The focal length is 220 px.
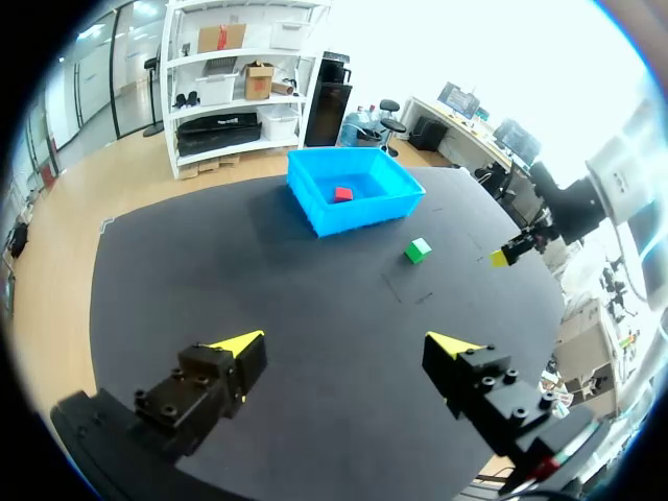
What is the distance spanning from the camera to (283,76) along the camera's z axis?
4.676ft

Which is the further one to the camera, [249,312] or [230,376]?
[249,312]

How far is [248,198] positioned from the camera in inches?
14.58

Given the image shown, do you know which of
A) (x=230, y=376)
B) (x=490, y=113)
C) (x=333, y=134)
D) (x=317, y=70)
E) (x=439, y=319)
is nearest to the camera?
(x=230, y=376)

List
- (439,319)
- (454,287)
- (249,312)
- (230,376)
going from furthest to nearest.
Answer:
(454,287) > (439,319) > (249,312) > (230,376)

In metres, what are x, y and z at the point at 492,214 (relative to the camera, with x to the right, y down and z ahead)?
(0.502, -0.139, 0.613)

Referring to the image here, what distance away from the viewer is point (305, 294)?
290 millimetres

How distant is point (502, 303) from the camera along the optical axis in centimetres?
37.7

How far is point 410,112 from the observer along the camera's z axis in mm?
2315

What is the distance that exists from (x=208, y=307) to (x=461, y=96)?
3.22 metres

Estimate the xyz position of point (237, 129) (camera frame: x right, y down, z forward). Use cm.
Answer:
(-83.4, -98.4, 136.9)

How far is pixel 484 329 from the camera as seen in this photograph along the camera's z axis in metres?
0.33

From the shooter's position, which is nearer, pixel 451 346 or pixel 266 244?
pixel 451 346

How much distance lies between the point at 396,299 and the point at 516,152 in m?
2.73

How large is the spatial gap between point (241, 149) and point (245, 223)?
60.39 inches

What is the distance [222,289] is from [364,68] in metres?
2.42

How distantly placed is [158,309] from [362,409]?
29.6cm

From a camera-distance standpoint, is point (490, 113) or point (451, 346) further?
point (490, 113)

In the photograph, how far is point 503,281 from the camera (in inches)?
16.58

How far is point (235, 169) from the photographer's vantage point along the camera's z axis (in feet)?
4.90

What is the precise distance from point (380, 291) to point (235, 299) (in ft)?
0.68

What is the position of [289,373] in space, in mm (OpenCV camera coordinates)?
(-63, 136, 224)

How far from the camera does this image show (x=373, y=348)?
0.27m
